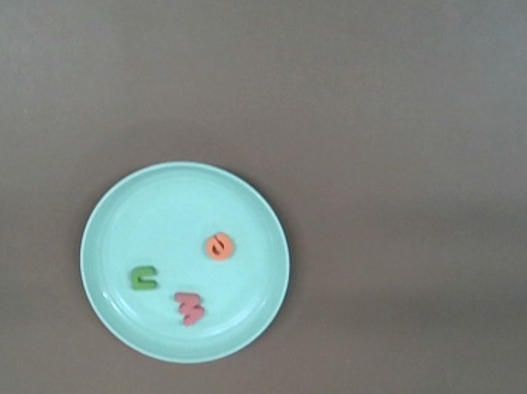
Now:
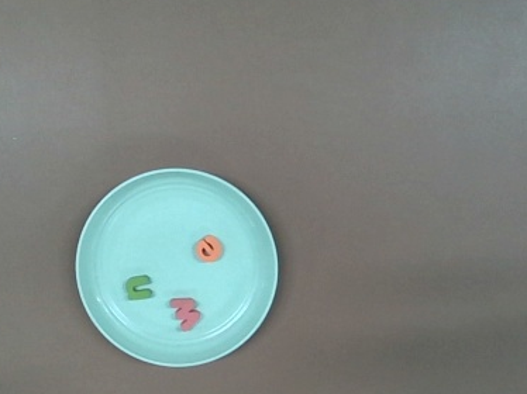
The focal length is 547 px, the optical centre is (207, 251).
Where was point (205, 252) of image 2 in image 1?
[214, 249]
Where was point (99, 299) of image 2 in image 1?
[102, 286]
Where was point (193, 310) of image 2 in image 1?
[198, 306]
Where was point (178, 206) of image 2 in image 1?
[191, 199]
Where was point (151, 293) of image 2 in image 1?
[156, 285]
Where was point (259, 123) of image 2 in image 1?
[286, 119]
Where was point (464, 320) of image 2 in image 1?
[476, 343]
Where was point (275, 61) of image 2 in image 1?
[311, 53]
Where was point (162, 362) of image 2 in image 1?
[162, 356]
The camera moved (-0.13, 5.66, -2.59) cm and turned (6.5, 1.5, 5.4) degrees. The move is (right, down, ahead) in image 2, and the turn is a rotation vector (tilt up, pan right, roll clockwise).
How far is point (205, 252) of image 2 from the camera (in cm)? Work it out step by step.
Same point in image 1: (214, 249)
Lens distortion: small
With the camera's turn undone = (214, 249) rotated by (-6.5, -1.5, -5.4) degrees = (202, 311)
Parallax in y = 311 - 252 = 59 px
Pixels from centre = 311 - 251 = 60 px
Depth = (focal length · move down - pixels from centre · move ahead) / parallax = (547 · 5.66 - 60 · (-2.59)) / 59 = (3096.02 - (-155.4)) / 59 = 3251.42 / 59 = 55.1 cm
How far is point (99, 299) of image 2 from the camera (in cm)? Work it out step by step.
Same point in image 1: (102, 286)
Lens distortion: small
With the camera's turn undone = (102, 286) rotated by (-6.5, -1.5, -5.4) degrees = (92, 360)
Parallax in y = 360 - 299 = 61 px
Pixels from centre = 360 - 251 = 109 px
Depth = (focal length · move down - pixels from centre · move ahead) / parallax = (547 · 5.66 - 109 · (-2.59)) / 61 = (3096.02 - (-282.31)) / 61 = 3378.33 / 61 = 55.4 cm
